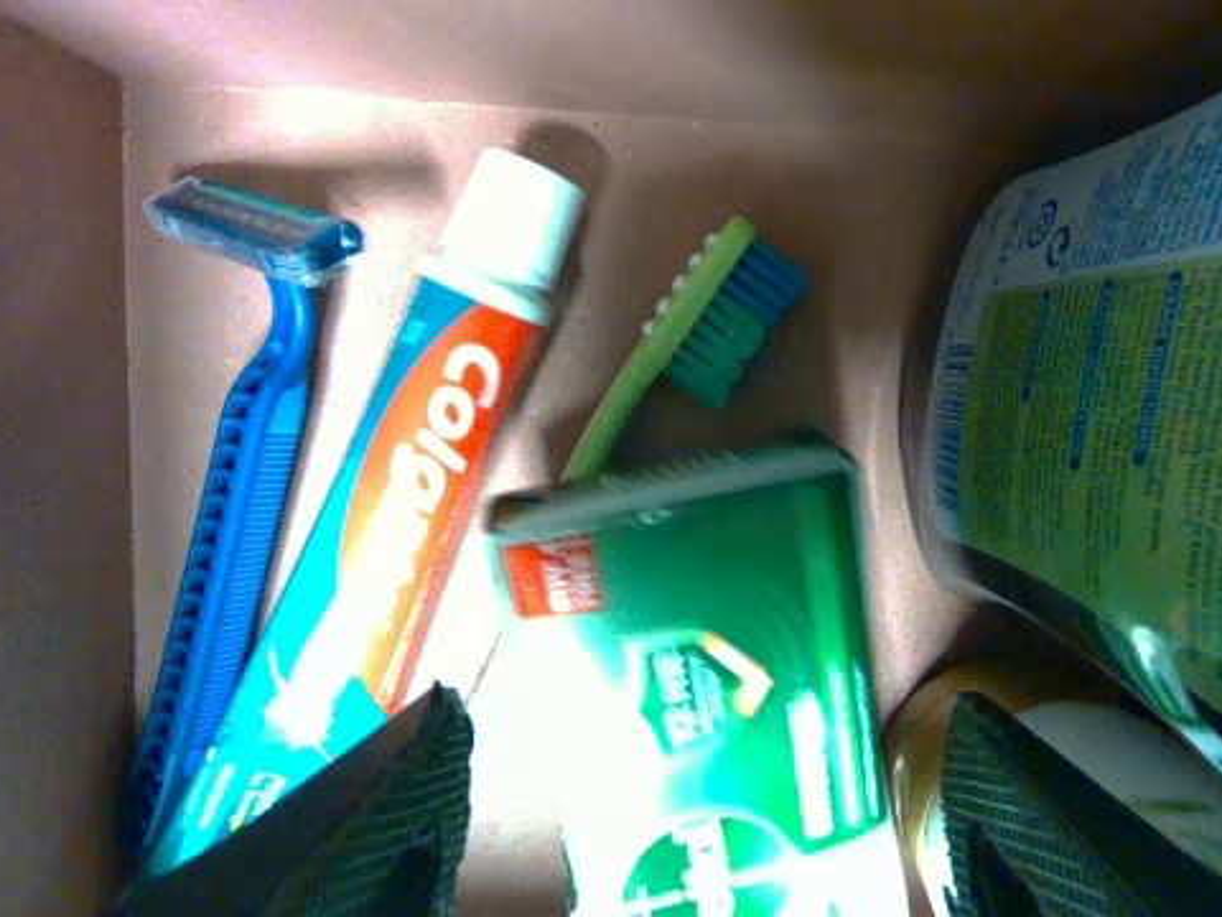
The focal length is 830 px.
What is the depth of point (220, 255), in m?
0.140
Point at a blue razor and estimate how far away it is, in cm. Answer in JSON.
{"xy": [296, 243], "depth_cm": 12.8}
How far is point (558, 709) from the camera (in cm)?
11.5
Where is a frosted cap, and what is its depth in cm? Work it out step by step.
Pixel: (518, 207)
Opposite edges: (488, 276), (543, 167)
Size in pixels = √((543 − 488)² + (276 − 167)²) = 122 px
True size ≈ 2.0 cm
Depth = focal length × true size / size in pixels = 830 × 2.0 / 122 = 13.6 cm
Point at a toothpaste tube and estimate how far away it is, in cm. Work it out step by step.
Pixel: (337, 650)
Opposite edges: (324, 509), (449, 567)
Size in pixels = √((449 − 324)² + (567 − 509)²) = 138 px
True size ≈ 2.2 cm
Depth = focal length × true size / size in pixels = 830 × 2.2 / 138 = 13.2 cm
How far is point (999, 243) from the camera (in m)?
0.121
